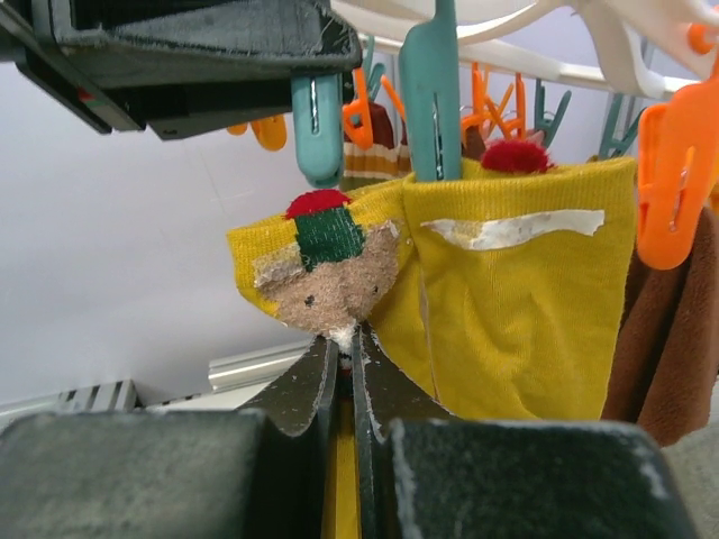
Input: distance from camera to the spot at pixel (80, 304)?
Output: Approximately 54.0 cm
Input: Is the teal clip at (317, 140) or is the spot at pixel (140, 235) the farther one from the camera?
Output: The spot at pixel (140, 235)
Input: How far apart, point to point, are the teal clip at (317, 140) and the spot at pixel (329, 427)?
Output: Approximately 10.0 cm
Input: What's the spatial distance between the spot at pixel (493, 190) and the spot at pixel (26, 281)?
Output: Approximately 58.0 cm
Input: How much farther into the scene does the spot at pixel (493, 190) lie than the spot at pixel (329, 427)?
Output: Approximately 5.1 cm
